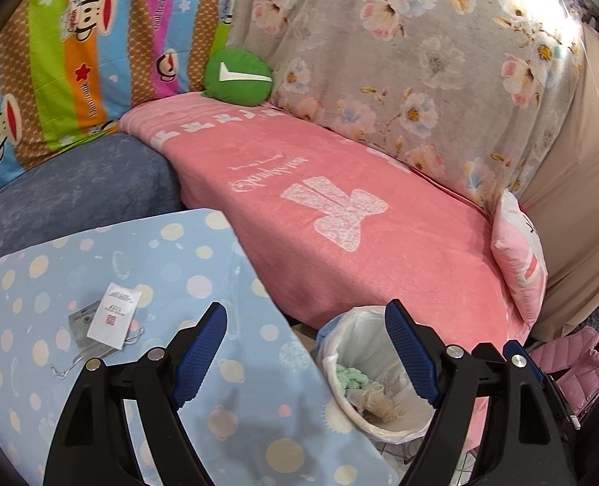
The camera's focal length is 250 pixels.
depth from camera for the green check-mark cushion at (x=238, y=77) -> I'd estimate 955 millimeters.
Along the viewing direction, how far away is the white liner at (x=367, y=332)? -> Roughly 458 millimeters from the viewpoint.
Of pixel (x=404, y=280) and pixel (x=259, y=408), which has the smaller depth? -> It looks like pixel (x=259, y=408) is nearer.
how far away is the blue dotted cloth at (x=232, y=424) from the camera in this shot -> That's 252 millimeters.
